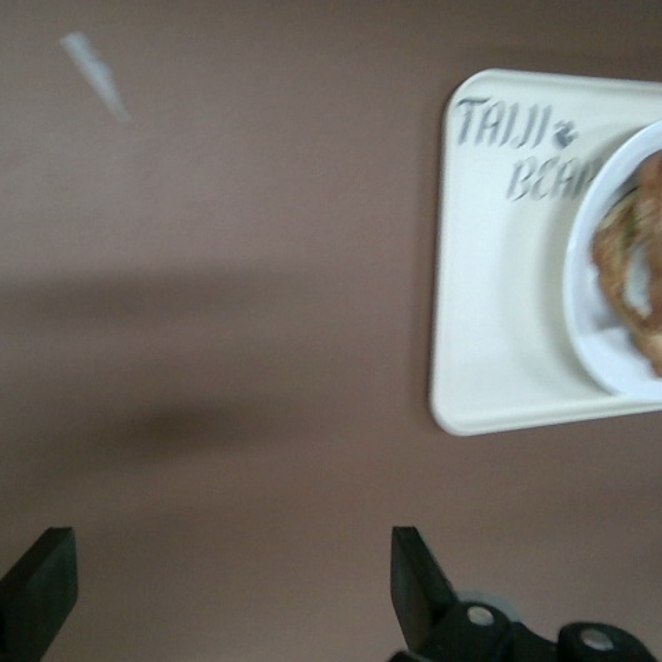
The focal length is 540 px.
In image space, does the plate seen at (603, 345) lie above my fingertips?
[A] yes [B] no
[A] yes
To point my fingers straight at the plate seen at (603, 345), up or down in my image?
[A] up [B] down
[A] up
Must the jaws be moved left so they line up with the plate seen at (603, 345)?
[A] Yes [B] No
[B] No
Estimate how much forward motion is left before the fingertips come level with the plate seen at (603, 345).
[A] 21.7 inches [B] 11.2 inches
[B] 11.2 inches
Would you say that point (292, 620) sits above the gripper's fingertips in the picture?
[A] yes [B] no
[B] no
